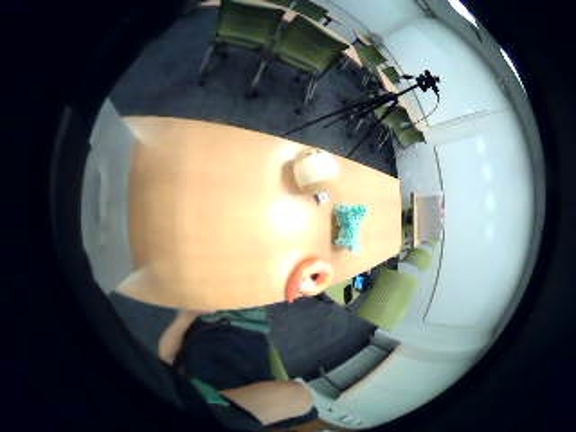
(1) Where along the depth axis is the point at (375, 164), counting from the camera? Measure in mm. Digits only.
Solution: 1898
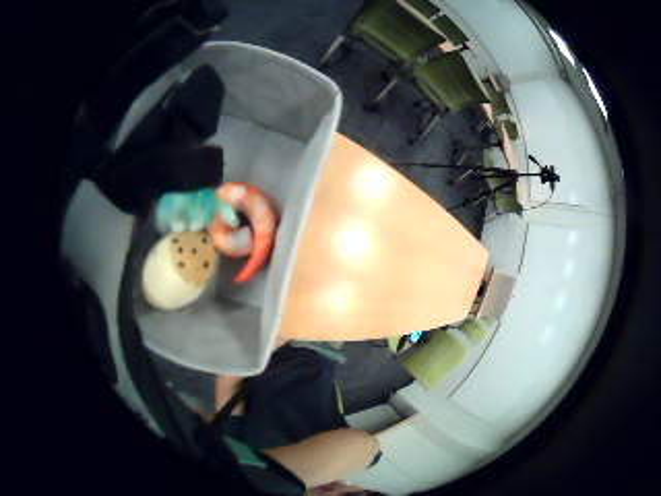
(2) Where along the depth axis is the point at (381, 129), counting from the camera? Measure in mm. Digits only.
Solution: 1188
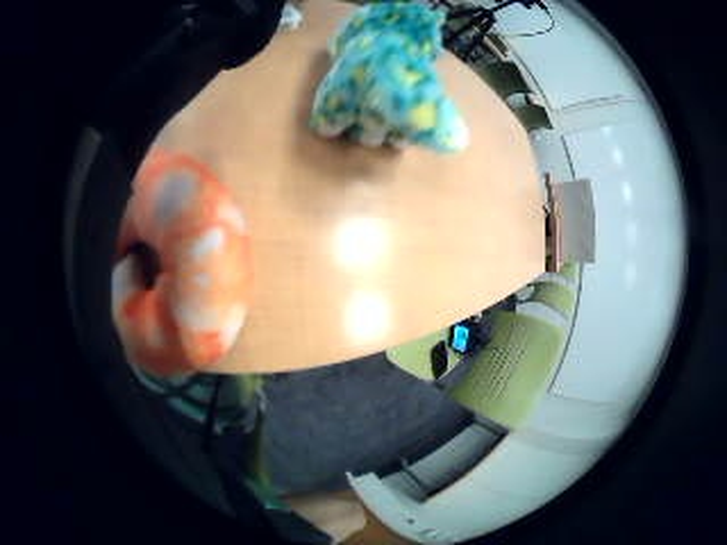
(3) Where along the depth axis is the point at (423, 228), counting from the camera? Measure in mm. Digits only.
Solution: 129
